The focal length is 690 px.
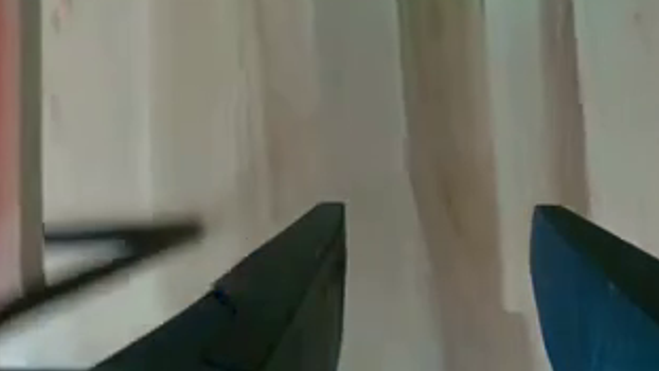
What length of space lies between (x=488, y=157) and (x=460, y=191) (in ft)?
0.071

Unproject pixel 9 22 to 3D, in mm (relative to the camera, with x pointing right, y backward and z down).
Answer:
(-102, -225, -53)

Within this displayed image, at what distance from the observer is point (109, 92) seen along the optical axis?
37.7 cm

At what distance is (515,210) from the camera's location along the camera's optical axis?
33.5cm

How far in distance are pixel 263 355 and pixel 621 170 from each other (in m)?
0.302

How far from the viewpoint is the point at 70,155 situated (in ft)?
1.250

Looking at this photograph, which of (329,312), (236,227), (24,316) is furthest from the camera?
(236,227)

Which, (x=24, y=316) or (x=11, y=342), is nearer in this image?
(x=24, y=316)

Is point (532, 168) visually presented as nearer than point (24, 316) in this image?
No

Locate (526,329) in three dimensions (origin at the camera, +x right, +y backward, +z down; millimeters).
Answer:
(96, -334, 70)

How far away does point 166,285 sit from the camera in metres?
0.370

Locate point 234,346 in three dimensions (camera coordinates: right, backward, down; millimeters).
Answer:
(-8, -65, 14)

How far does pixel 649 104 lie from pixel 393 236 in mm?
142

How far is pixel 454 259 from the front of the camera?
34.1 centimetres

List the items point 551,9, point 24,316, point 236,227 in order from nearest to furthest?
point 24,316 → point 551,9 → point 236,227

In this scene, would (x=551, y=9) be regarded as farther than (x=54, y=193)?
No

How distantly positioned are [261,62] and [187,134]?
55 millimetres

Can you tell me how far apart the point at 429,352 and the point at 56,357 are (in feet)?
0.642

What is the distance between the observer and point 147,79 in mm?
373

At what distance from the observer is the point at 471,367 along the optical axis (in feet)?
1.113

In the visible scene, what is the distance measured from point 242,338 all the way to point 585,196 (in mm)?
294

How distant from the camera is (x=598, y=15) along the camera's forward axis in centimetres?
32.7

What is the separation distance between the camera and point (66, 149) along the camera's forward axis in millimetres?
382
